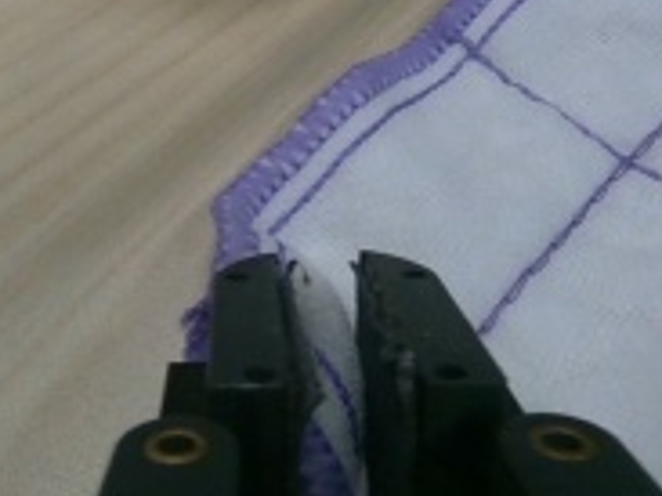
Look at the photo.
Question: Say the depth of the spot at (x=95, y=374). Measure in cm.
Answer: 11.1

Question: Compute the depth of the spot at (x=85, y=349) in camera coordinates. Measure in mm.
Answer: 113

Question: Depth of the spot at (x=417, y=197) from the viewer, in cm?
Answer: 11.9

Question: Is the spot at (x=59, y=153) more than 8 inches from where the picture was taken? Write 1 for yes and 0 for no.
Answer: 0

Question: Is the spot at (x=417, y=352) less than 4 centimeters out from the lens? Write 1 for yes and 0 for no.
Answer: 0

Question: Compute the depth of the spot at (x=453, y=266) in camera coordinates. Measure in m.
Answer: 0.111

